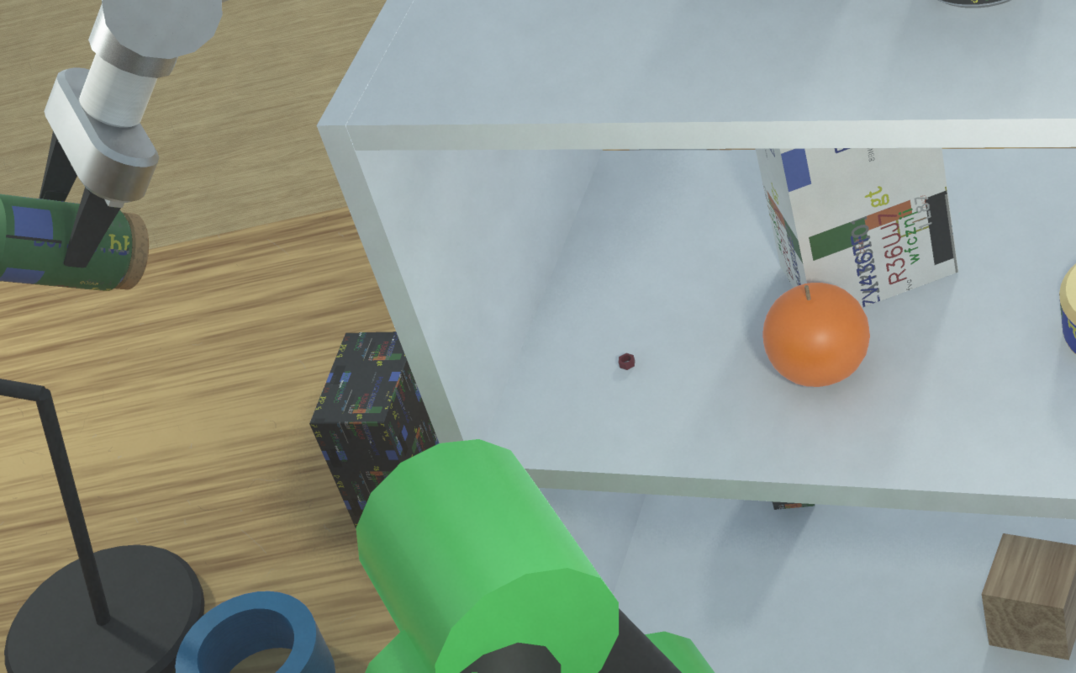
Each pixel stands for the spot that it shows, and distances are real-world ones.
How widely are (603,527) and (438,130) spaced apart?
0.499m

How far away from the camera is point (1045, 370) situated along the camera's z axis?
1.231 m

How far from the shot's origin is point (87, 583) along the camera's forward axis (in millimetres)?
1606

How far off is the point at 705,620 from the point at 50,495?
0.623 metres

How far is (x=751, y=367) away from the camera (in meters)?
1.292

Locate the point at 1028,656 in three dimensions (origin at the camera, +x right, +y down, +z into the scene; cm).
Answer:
(33.4, 21.8, 141.3)

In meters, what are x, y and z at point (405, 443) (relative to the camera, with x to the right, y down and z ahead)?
(-0.101, 0.082, 1.580)

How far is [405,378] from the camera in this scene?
1583mm

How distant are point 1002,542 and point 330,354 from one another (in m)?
0.671

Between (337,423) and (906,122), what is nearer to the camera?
(906,122)

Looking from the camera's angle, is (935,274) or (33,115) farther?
(33,115)

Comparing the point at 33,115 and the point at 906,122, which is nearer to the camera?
the point at 906,122

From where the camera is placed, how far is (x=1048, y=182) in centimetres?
135.2

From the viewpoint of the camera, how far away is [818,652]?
145.7cm

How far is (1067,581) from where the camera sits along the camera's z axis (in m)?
1.382

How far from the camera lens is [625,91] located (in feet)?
3.524

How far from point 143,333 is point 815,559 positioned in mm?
724
